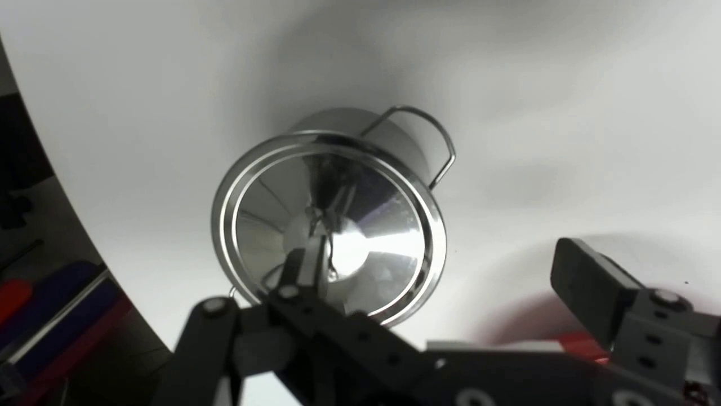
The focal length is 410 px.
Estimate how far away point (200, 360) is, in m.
0.089
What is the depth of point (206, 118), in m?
0.229
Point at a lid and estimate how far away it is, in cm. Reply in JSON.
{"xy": [314, 184], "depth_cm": 15.9}
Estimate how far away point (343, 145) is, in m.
0.152
